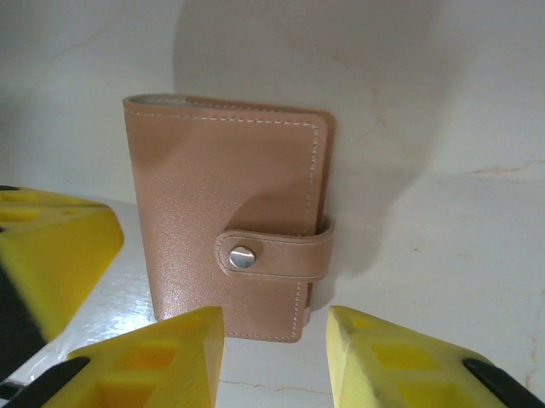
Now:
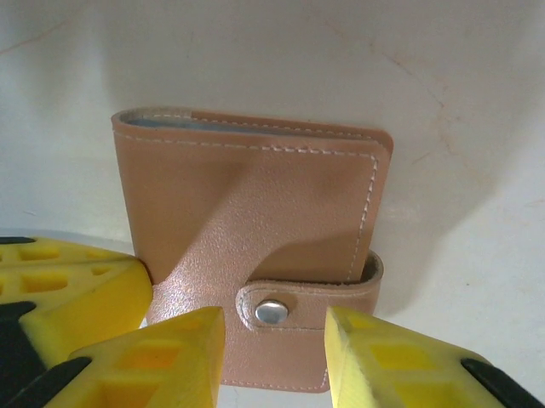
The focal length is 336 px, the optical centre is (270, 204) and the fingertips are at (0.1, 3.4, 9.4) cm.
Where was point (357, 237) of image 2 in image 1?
[308, 193]
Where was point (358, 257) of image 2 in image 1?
[310, 210]
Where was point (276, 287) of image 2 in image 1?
[245, 235]
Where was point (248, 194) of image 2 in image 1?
[221, 156]
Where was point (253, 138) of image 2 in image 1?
[223, 112]
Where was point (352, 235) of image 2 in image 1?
[304, 191]
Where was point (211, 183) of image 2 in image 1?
[192, 148]
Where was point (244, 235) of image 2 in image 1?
[219, 190]
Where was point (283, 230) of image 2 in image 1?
[250, 186]
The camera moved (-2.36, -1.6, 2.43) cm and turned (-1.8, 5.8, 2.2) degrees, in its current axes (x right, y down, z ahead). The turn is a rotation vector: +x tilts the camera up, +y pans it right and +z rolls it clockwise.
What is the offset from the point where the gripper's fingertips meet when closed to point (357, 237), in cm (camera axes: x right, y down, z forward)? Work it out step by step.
Match in image 1: (308, 193)
Lens distortion: small
Corrected for the turn = (308, 193) rotated by (1.8, -5.8, -2.2) degrees = (273, 182)
Parallax in x = 273 − 357 = -84 px
Pixels from centre = 273 − 270 = 3 px
Depth = (focal length × move right − pixels from centre × move ahead) ÷ parallax = (336 × (-2.36) − 3 × 2.43) ÷ (-84) = (-792.96 − 7.29) ÷ (-84) = -800.25 ÷ (-84) = 9.5 cm
Right of the camera = (x − centre x) × depth ÷ focal length = (357 − 270) × 9.5 ÷ 336 = 2.5 cm
Down from the camera = (y − centre y) × depth ÷ focal length = (237 − 204) × 9.5 ÷ 336 = 0.9 cm
Offset = (right, down, depth) − fingertips = (2.5, 0.9, 9.5) − (0.1, 3.4, 9.4) = (2.4, -2.5, 0.1) cm
Is that point where the fingertips would close? no
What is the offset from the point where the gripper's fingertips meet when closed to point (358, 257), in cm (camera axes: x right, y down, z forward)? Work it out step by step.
Match in image 1: (310, 210)
Lens distortion: small
Corrected for the turn = (310, 210) rotated by (1.8, -5.8, -2.2) degrees = (276, 199)
Parallax in x = 276 − 358 = -82 px
Pixels from centre = 276 − 270 = 6 px
Depth = (focal length × move right − pixels from centre × move ahead) ÷ parallax = (336 × (-2.36) − 6 × 2.43) ÷ (-82) = (-792.96 − 14.58) ÷ (-82) = -807.54 ÷ (-82) = 9.8 cm
Right of the camera = (x − centre x) × depth ÷ focal length = (358 − 270) × 9.8 ÷ 336 = 2.6 cm
Down from the camera = (y − centre y) × depth ÷ focal length = (257 − 204) × 9.8 ÷ 336 = 1.5 cm
Offset = (right, down, depth) − fingertips = (2.6, 1.5, 9.8) − (0.1, 3.4, 9.4) = (2.5, -1.9, 0.4) cm
Is that point where the fingertips would close? maybe
